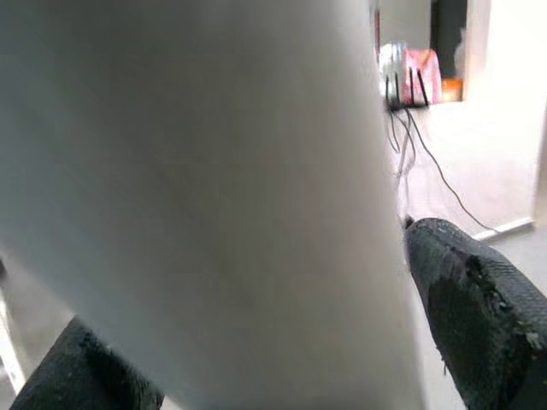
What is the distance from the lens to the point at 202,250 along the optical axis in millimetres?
49

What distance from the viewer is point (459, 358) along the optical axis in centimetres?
6.7

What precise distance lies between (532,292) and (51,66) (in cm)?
9.3

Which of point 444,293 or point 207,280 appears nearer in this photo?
point 207,280

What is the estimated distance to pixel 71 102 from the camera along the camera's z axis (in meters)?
0.057

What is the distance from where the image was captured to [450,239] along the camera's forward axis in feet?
0.264

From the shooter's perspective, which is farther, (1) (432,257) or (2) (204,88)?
(1) (432,257)

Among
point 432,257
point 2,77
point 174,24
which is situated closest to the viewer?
point 174,24

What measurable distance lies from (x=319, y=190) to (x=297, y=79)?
1.5 cm

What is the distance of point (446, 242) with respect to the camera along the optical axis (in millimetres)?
80

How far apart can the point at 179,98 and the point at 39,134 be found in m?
0.038

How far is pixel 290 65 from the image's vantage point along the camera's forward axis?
4.6cm

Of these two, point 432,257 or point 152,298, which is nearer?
point 152,298

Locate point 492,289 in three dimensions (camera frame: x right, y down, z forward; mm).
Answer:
(40, 16, 63)

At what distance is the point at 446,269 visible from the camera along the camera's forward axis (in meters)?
0.076

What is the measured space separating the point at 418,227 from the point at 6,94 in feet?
0.313

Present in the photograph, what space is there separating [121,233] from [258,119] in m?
0.025

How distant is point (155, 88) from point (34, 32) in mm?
34

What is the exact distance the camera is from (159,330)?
60 mm

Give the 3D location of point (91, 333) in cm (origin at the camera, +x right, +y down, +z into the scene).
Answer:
(-3.3, 2.4, 6.3)

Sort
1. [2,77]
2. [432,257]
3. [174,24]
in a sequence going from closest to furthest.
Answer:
[174,24] → [2,77] → [432,257]

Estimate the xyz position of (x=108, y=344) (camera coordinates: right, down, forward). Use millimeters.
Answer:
(-31, 26, 64)

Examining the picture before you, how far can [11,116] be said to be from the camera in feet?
0.203
